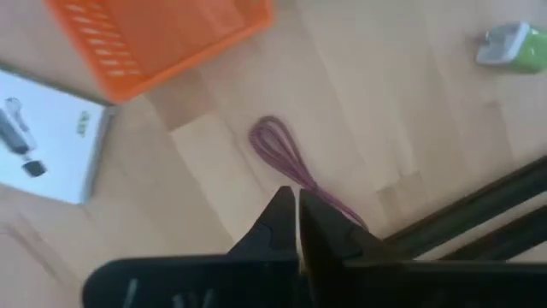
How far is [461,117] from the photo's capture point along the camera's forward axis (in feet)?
0.85

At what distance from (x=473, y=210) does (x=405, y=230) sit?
2.67 inches

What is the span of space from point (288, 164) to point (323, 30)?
11.7 centimetres

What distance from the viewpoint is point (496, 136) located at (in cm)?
26.9

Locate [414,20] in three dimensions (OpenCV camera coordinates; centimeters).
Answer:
(12.1, -11.3, 23.4)

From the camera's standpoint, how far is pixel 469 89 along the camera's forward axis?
25.4 cm

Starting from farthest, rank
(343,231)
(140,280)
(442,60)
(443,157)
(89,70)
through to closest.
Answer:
(443,157), (442,60), (89,70), (343,231), (140,280)

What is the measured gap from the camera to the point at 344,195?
0.27 m

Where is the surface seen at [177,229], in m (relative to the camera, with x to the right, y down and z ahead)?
(-0.087, 0.069, 0.252)

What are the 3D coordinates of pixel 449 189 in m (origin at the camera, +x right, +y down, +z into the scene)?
(0.178, 0.036, 0.277)

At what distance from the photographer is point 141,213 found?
0.802 feet

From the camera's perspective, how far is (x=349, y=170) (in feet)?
0.85

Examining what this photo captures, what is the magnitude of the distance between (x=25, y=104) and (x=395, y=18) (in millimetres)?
295

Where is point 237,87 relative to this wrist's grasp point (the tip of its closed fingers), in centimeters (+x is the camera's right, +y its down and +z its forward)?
(-4.0, -7.3, 12.1)

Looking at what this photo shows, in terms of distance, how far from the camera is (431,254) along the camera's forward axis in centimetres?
27.8

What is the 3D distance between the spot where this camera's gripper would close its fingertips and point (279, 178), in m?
0.14

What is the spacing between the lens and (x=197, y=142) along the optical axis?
0.776 feet

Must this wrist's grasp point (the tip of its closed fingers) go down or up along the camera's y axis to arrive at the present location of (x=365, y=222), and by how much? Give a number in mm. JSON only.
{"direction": "down", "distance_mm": 49}

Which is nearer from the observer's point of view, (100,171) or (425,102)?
(100,171)

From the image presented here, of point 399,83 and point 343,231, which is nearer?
point 343,231

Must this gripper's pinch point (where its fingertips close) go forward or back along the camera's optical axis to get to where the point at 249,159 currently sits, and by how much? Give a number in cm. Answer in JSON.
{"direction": "forward", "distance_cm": 13.7}

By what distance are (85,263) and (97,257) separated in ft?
0.04

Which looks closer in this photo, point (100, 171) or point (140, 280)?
point (140, 280)

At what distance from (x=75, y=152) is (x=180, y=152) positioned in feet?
0.25

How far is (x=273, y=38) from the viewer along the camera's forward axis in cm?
22.4

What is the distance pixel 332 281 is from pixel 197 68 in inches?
7.88

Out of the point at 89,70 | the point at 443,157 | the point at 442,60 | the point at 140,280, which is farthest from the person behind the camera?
the point at 443,157
